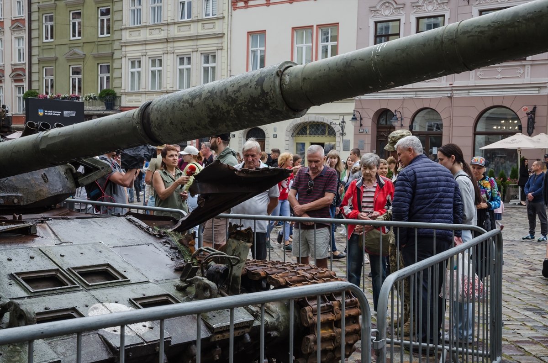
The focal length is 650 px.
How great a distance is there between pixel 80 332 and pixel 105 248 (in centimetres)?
224

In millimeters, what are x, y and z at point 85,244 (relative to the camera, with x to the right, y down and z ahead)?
(-1317, 439, 4555)

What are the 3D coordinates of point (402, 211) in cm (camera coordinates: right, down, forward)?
(115, 27, 586)

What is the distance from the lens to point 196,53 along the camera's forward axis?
2841cm

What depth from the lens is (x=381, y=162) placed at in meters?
9.71

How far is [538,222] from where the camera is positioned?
16094mm

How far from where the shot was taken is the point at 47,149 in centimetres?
352

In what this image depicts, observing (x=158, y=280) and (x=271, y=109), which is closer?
(x=271, y=109)

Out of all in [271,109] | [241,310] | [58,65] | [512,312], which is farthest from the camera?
[58,65]

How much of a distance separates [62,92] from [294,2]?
46.8 ft

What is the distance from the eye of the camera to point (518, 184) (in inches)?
803

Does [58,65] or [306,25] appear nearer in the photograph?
[306,25]

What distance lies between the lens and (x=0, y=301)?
11.7ft

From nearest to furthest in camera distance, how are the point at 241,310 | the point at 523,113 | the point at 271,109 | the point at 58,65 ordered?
1. the point at 271,109
2. the point at 241,310
3. the point at 523,113
4. the point at 58,65

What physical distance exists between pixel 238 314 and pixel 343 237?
8.16 m

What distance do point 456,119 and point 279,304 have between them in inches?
792

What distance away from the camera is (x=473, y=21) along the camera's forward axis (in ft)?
7.16

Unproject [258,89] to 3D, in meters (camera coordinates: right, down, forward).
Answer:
(-0.06, -0.38, 2.68)

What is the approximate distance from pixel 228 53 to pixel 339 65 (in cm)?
2556

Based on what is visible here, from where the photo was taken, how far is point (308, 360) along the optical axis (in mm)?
4172

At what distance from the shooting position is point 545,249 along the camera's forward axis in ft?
38.2

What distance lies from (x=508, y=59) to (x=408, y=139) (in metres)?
3.89
